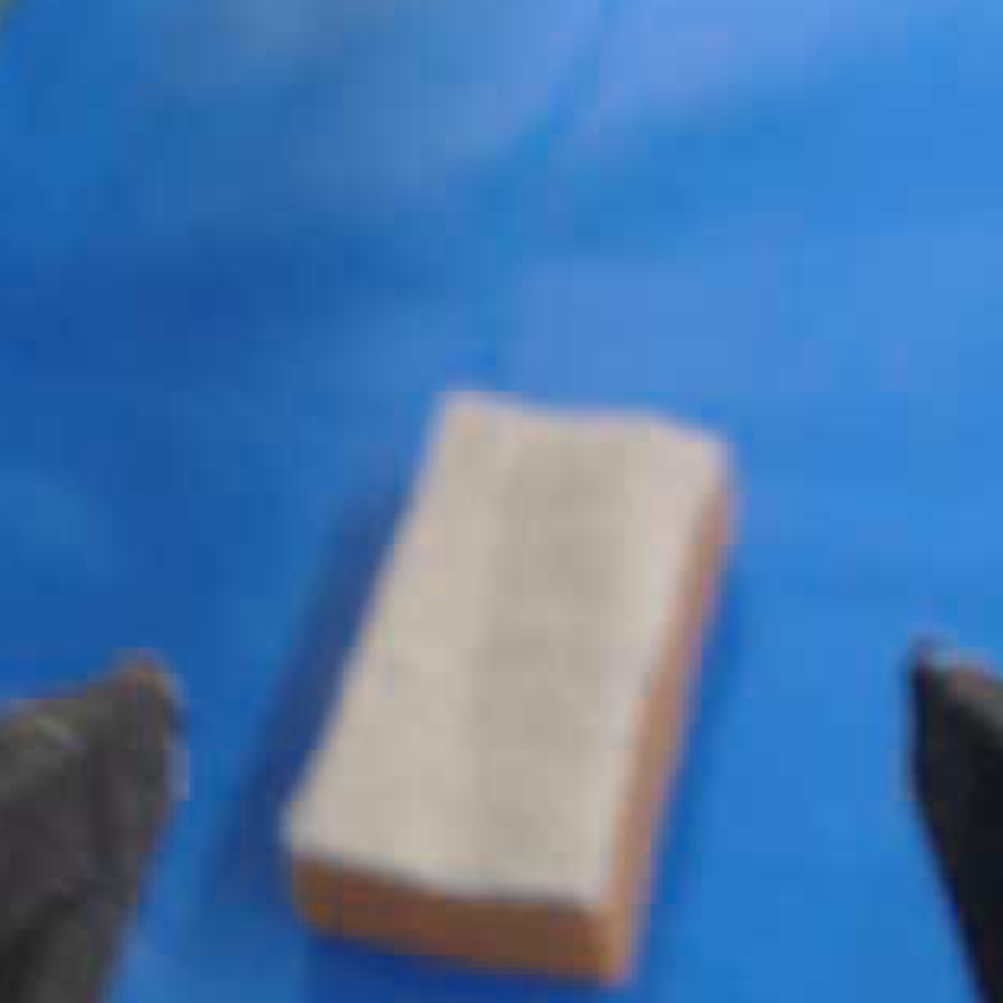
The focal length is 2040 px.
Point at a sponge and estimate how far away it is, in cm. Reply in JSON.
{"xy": [520, 684], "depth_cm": 33.9}
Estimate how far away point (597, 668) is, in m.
0.337
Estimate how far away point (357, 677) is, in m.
0.347
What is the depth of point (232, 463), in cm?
43.0
